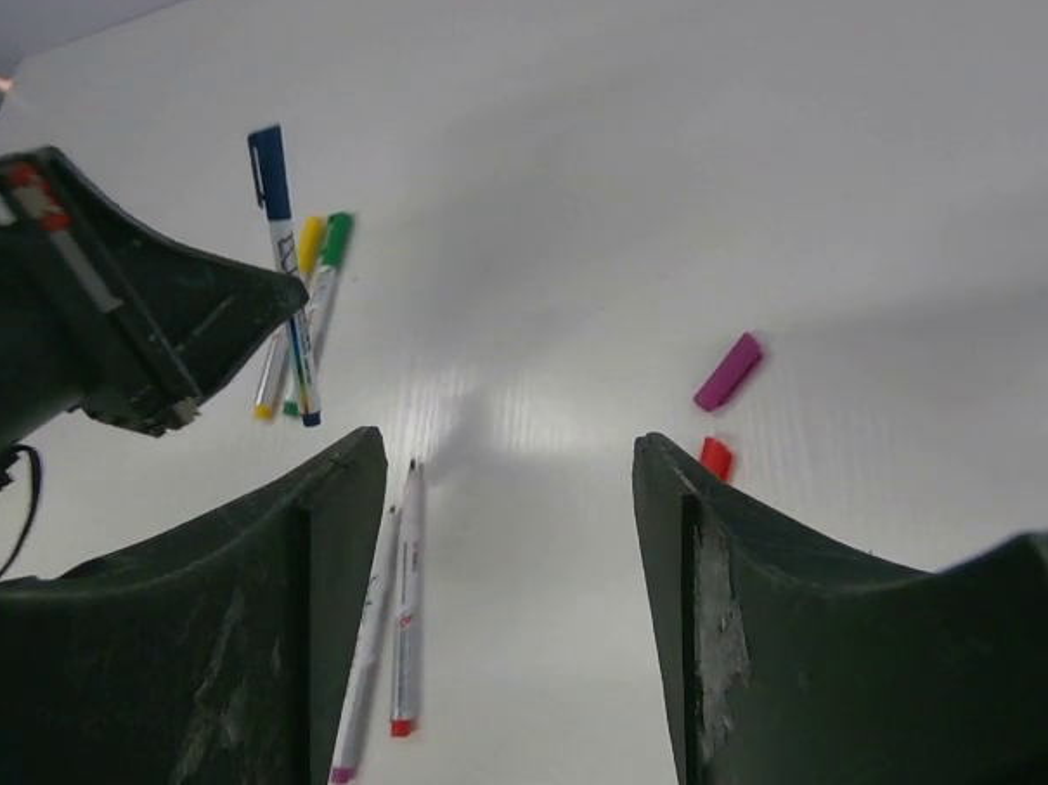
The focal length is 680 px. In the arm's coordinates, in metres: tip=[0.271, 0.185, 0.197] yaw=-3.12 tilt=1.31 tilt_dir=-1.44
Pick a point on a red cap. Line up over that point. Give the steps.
Red cap: at (723, 456)
Going straight down, the gripper lands at: (682, 553)
Gap right in the image ≈ 0.023 m
Gap up in the image ≈ 0.041 m
Image right, in the arm's axes = (cos(yaw), sin(yaw)) = (cos(-3.12), sin(-3.12)) = (-1.000, -0.022)
Image up, in the arm's axes = (-sin(yaw), cos(yaw)) = (0.022, -1.000)
Move = gap right * image right + gap up * image up = 0.023 * (-1.000, -0.022) + 0.041 * (0.022, -1.000) = (-0.022, -0.042) m
Target = tip + move = (0.271, 0.185) + (-0.022, -0.042) = (0.249, 0.143) m
Distance to move = sqrt((-0.022)^2 + (-0.042)^2) = 0.047 m
Lined up before the move (within 0.02 m)? 0.047 >= 0.02, so no
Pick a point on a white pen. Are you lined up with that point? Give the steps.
White pen: at (411, 524)
Going straight down, the gripper lands at: (682, 553)
Gap right in the image ≈ -0.139 m
Gap up in the image ≈ 0.020 m
Image right, in the arm's axes = (cos(yaw), sin(yaw)) = (cos(-3.12), sin(-3.12)) = (-1.000, -0.022)
Image up, in the arm's axes = (-sin(yaw), cos(yaw)) = (0.022, -1.000)
Move = gap right * image right + gap up * image up = -0.139 * (-1.000, -0.022) + 0.020 * (0.022, -1.000) = (0.139, -0.017) m
Target = tip + move = (0.271, 0.185) + (0.139, -0.017) = (0.410, 0.168) m
Distance to move = sqrt(0.139^2 + (-0.017)^2) = 0.140 m
Lined up (within 0.02 m)? 0.140 >= 0.02, so no
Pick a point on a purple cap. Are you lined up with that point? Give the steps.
Purple cap: at (747, 352)
Going straight down, the gripper lands at: (682, 553)
Gap right in the image ≈ 0.040 m
Gap up in the image ≈ 0.089 m
Image right, in the arm's axes = (cos(yaw), sin(yaw)) = (cos(-3.12), sin(-3.12)) = (-1.000, -0.022)
Image up, in the arm's axes = (-sin(yaw), cos(yaw)) = (0.022, -1.000)
Move = gap right * image right + gap up * image up = 0.040 * (-1.000, -0.022) + 0.089 * (0.022, -1.000) = (-0.038, -0.090) m
Target = tip + move = (0.271, 0.185) + (-0.038, -0.090) = (0.233, 0.095) m
Distance to move = sqrt((-0.038)^2 + (-0.090)^2) = 0.098 m
Lined up (within 0.02 m)? 0.098 >= 0.02, so no
